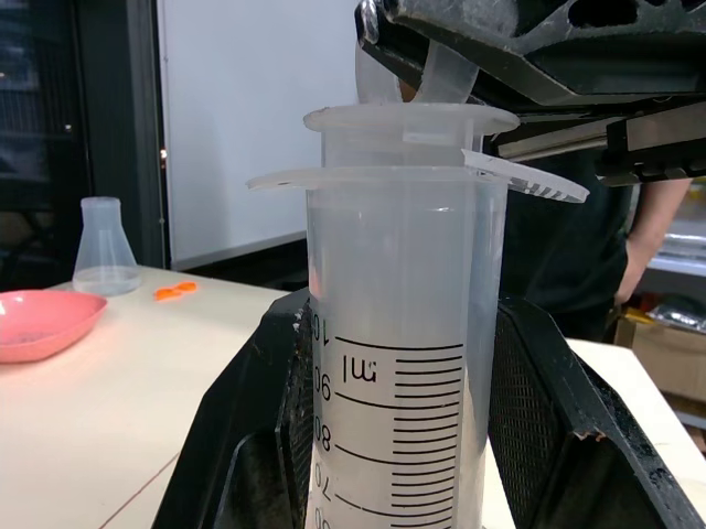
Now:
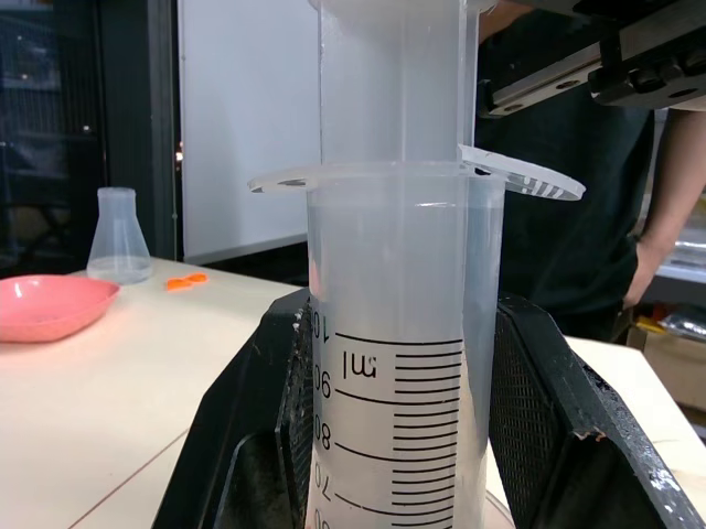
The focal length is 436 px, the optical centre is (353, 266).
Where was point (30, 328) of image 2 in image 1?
[14, 349]
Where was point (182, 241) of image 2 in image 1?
[169, 247]
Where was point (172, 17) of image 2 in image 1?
[153, 16]
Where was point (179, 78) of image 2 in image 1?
[162, 79]
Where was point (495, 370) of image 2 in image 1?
on the gripper
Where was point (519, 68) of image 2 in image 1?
moved
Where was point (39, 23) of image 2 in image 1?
[13, 24]
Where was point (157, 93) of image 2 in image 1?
[139, 95]
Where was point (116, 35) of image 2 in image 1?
[95, 36]
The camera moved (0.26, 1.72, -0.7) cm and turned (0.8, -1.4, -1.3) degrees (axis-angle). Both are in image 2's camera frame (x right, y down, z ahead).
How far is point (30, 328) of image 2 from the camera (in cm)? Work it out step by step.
Match in image 1: (14, 349)
Lens distortion: too large to triangulate
Estimated depth ~ 42.7 cm
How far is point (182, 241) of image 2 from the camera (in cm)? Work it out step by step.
Match in image 1: (169, 247)
Lens distortion: small
Without the rotation = (169, 247) rotated by (-0.8, 1.4, 1.3) degrees = (182, 249)
Shift in y = 249 - 241 = 8 px, too small to triangulate
Estimated depth ~ 106.9 cm
